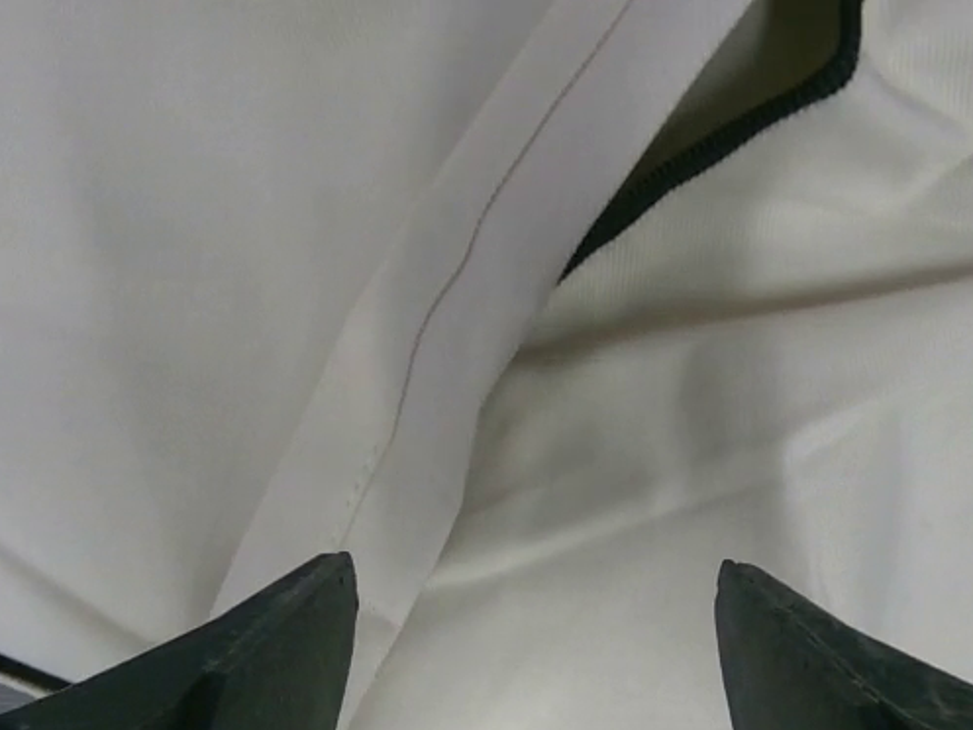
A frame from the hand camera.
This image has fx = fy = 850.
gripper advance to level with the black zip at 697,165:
5.4 cm
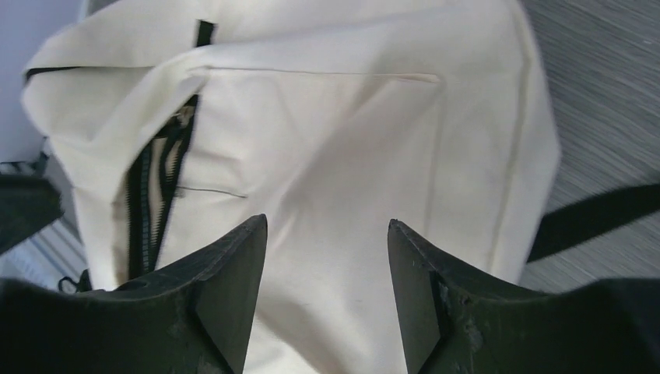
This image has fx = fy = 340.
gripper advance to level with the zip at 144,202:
4.1 cm
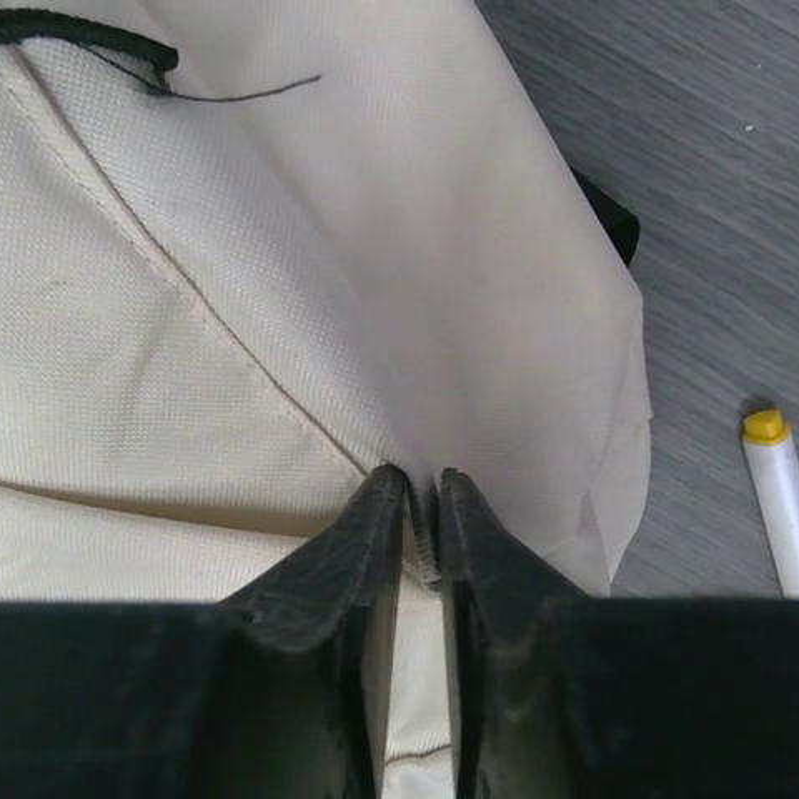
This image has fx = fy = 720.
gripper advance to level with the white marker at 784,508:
2.7 cm
